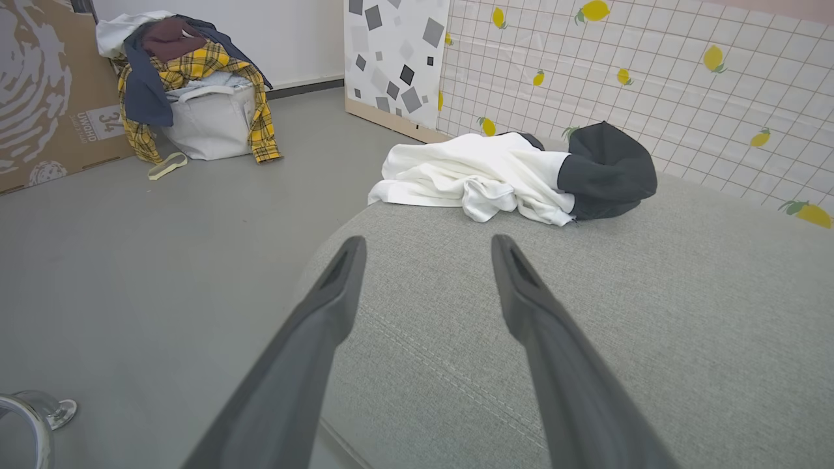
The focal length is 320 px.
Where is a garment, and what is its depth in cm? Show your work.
Location: (172, 40)
Edges: (145, 50), (193, 28)
Size in the image = √((193 - 145)² + (50 - 28)²) = 53 px
Real size ≈ 16.0 cm
Depth = focal length × real size / size in the image = 320 × 16.0 / 53 = 96.6 cm
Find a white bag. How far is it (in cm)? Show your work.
Location: (212, 109)
Edges: (173, 124), (252, 121)
Size in the image = √((252 - 173)² + (124 - 121)²) = 79 px
Real size ≈ 25.4 cm
Depth = focal length × real size / size in the image = 320 × 25.4 / 79 = 102.9 cm
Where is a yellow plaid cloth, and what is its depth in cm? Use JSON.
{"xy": [206, 60], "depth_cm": 98.5}
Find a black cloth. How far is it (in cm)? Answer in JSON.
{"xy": [606, 173], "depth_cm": 30.1}
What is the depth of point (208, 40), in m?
0.995
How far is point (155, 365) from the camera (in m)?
0.565
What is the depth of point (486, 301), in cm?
27.4
